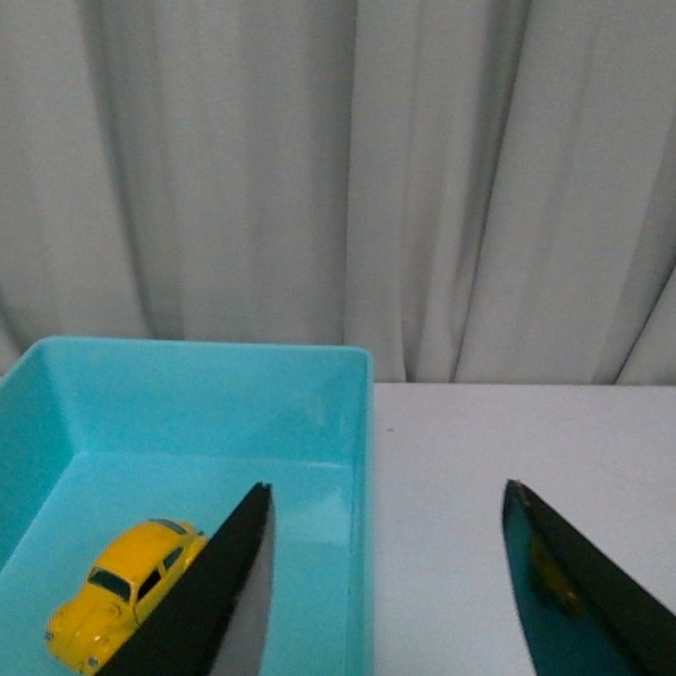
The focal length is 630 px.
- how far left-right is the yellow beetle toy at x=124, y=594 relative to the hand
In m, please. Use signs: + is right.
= -0.116
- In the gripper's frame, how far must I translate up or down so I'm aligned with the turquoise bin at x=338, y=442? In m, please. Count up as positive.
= -0.230
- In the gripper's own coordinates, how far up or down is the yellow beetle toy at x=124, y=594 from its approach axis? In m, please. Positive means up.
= -0.216
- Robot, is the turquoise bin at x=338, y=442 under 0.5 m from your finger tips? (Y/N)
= Y.
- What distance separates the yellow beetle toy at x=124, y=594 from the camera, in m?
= 0.343
